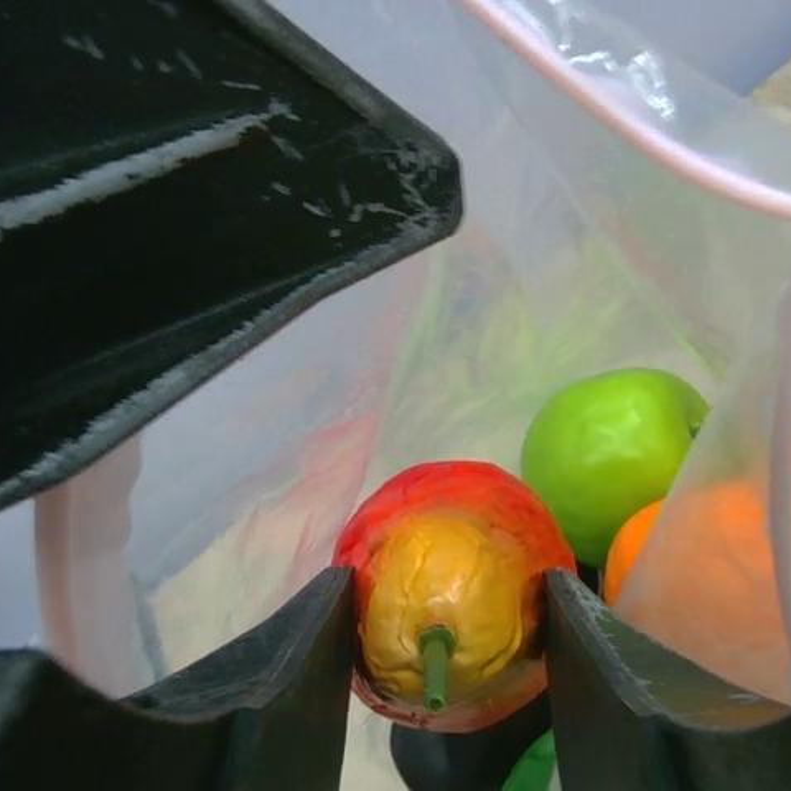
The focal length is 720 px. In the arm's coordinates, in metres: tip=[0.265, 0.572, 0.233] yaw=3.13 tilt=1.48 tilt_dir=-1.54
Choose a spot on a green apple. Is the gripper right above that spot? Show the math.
Green apple: at (612, 432)
Where the gripper would land: (451, 580)
Offset right in the image ≈ 0.023 m
Offset up in the image ≈ 0.098 m
Image right, in the arm's axes = (cos(yaw), sin(yaw)) = (cos(3.13), sin(3.13)) = (-1.000, 0.012)
Image up, in the arm's axes = (-sin(yaw), cos(yaw)) = (-0.012, -1.000)
Move = offset right * image right + offset up * image up = 0.023 * (-1.000, 0.012) + 0.098 * (-0.012, -1.000) = (-0.024, -0.098) m
Goal = tip + move = (0.265, 0.572) + (-0.024, -0.098) = (0.241, 0.474) m
Distance to move = sqrt((-0.024)^2 + (-0.098)^2) = 0.101 m
Lined up (within 0.02 m)? 0.101 >= 0.02, so no
